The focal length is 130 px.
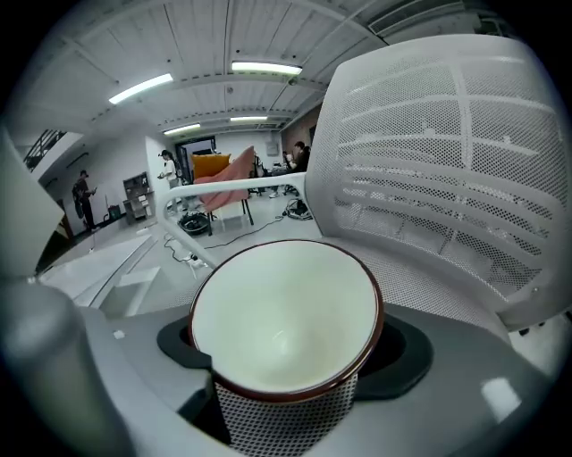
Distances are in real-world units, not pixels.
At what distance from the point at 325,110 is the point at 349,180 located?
161mm

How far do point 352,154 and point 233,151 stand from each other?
19.649 ft

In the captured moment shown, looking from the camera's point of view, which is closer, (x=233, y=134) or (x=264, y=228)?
(x=264, y=228)

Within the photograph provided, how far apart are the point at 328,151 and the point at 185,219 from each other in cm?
186.8

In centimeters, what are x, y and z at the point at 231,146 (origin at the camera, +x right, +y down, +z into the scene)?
(-219.4, -346.2, 470.3)

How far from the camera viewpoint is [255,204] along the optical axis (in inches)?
97.72

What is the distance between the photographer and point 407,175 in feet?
0.461

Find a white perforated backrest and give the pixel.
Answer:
[448, 161]

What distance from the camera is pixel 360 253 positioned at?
0.220 m

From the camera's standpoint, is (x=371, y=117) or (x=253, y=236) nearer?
(x=371, y=117)

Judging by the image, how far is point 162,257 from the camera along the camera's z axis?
0.995 metres

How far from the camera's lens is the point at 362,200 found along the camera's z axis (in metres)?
0.206

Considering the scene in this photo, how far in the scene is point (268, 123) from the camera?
4.328 metres

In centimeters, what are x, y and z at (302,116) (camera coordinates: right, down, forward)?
(57.3, -395.6, 375.4)

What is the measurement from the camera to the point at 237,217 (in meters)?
1.857

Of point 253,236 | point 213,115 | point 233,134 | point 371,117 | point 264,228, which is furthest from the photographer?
point 233,134

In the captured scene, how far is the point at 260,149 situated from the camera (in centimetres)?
501.2

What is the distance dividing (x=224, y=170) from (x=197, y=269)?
0.938 m
